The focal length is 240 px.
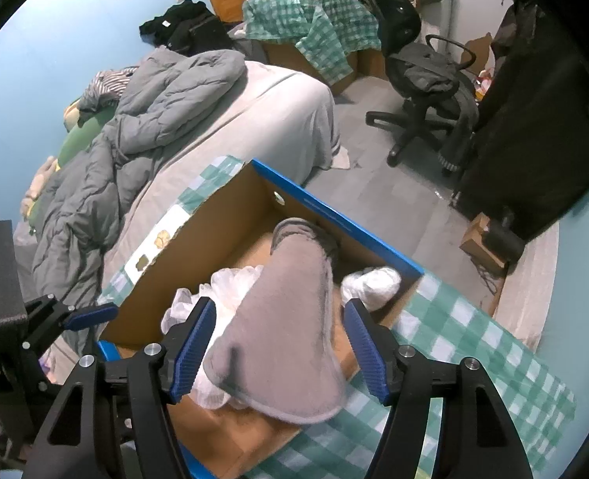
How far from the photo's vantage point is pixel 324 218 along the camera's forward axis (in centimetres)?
25.4

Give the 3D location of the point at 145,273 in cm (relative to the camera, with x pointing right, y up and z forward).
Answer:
(-16.7, -3.9, 23.3)

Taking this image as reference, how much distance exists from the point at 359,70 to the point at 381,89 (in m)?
0.28

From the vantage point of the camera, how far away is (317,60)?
111.1 cm

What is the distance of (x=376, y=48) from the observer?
4.145ft

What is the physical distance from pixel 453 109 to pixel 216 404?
3.750ft

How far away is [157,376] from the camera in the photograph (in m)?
0.06

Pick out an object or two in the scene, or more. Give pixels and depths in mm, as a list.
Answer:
- office chair (426, 102): 769 mm
- grey sock (289, 325): 173 mm

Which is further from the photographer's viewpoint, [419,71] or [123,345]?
[419,71]

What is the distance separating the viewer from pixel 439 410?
0.720 feet

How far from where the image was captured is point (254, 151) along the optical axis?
0.82 meters

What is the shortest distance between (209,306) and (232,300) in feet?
0.35

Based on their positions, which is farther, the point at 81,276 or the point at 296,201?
the point at 81,276

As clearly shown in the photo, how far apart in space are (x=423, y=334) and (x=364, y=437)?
0.519 feet

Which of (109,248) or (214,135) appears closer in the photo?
(109,248)

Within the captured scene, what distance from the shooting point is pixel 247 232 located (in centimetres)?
35.3

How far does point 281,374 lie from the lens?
14.8cm

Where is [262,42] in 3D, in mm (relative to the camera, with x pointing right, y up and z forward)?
(-206, 1424, 1304)
